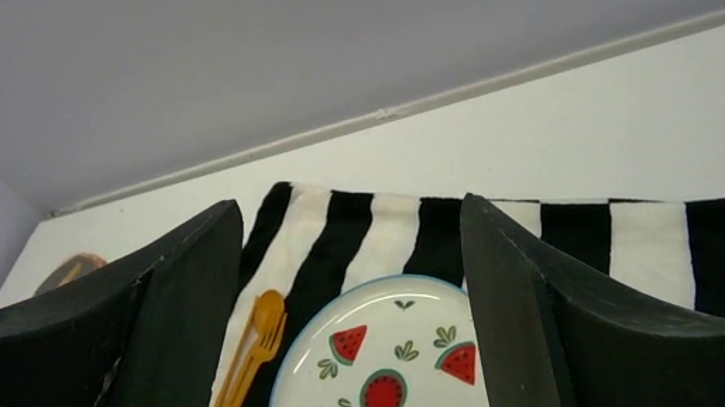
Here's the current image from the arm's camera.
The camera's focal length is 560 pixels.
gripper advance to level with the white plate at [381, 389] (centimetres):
5.1
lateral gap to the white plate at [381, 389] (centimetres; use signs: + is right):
+1.5
